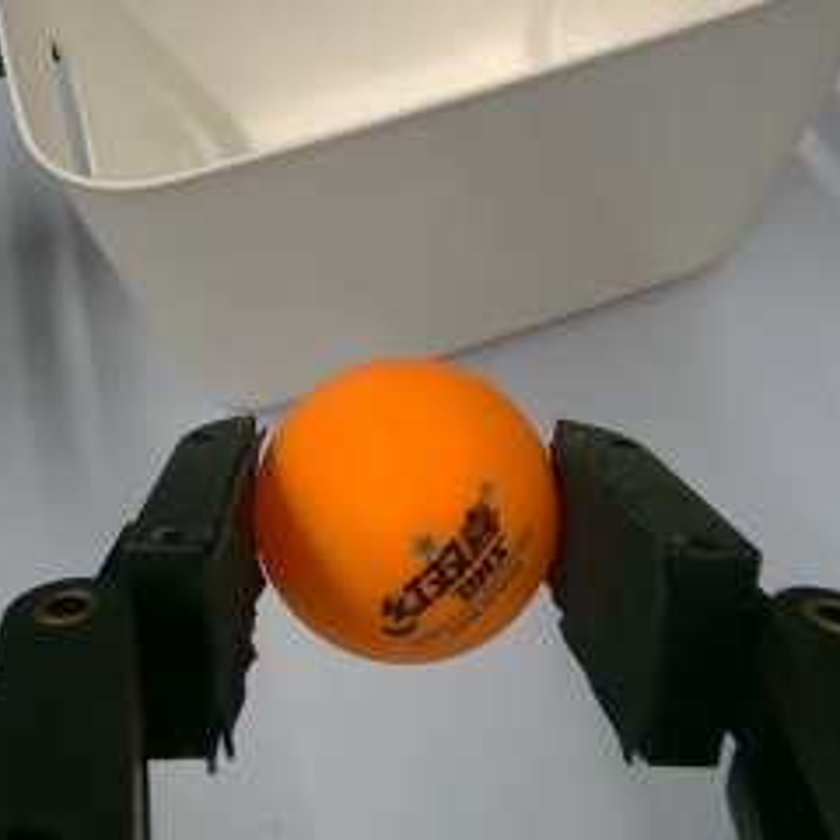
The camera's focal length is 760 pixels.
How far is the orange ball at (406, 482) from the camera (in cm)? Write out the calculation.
Physical size ≈ 3.6 cm
Edge pixels: (406, 362), (406, 663)
Size in pixels = 663 − 362 = 301 px
Distance from the camera = focal length × physical size ÷ size in pixels = 760 × 3.6 ÷ 301 = 9.1 cm
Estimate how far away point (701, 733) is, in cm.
7.4
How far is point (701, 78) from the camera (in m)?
0.213
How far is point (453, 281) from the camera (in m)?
0.267
